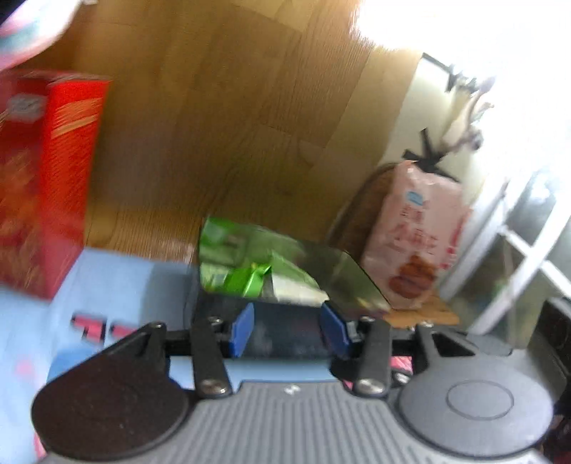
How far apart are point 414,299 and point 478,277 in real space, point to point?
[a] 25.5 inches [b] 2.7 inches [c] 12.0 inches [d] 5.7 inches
[c]
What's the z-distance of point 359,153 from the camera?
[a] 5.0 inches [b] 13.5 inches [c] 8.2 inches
[b]
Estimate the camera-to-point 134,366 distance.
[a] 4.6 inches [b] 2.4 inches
[b]
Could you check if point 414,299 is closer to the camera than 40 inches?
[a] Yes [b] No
[a]
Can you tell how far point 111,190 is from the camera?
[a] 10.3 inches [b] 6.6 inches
[a]
